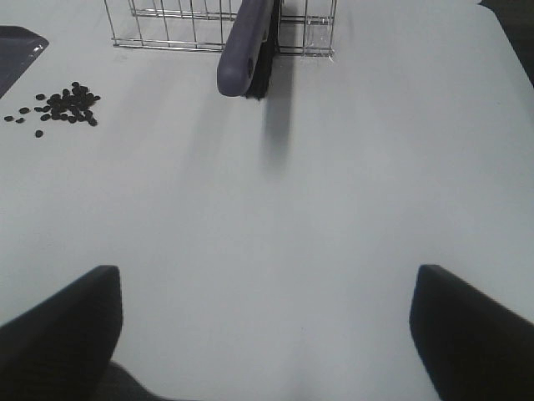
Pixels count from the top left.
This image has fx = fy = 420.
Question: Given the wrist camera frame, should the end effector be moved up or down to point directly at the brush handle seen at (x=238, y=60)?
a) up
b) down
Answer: a)

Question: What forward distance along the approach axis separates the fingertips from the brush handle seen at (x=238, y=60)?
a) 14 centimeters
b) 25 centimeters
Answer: b)

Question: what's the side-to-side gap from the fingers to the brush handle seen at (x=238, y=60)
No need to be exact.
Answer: 2 centimeters to the left

